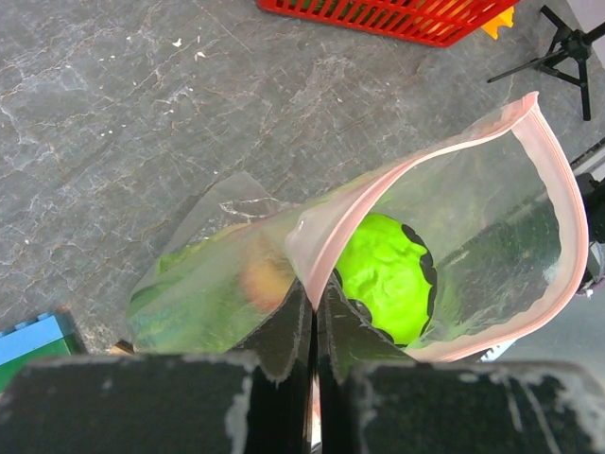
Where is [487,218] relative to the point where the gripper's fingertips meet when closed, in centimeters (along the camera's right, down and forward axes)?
(9.7, -2.4, 7.2)

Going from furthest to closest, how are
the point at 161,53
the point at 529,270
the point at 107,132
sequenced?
the point at 161,53
the point at 107,132
the point at 529,270

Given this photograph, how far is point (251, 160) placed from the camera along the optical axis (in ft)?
1.411

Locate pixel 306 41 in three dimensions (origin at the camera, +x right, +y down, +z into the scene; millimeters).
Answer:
(5, -215, 473)

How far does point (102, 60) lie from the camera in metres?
0.402

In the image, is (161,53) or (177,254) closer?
(177,254)

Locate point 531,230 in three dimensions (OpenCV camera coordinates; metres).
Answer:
(0.121, 0.002, 0.208)

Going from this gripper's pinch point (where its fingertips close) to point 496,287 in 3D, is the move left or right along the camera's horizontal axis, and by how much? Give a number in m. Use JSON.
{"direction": "right", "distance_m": 0.099}

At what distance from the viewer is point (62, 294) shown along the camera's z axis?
361mm

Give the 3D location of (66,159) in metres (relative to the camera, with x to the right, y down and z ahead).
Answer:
(-0.214, -0.061, 0.379)

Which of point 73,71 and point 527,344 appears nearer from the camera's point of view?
point 73,71

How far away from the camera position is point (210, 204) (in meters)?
0.410

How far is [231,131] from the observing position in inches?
16.87

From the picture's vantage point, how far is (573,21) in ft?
2.097

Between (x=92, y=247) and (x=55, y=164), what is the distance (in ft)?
0.269

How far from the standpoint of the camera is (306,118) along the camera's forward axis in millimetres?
457

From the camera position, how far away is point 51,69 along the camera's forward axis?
0.387 metres

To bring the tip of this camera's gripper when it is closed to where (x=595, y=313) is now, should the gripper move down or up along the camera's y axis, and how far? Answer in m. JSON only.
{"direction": "down", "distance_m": 0.100}

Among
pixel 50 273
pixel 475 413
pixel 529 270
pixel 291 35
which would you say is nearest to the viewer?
pixel 475 413

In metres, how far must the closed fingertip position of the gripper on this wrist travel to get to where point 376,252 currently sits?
0.062

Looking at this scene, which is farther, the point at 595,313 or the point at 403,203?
the point at 595,313

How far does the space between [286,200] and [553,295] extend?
286 millimetres

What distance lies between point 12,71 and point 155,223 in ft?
0.605

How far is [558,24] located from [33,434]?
75.7 centimetres

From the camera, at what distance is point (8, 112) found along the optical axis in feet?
1.217

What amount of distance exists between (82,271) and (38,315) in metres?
0.048

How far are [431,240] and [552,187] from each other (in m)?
0.068
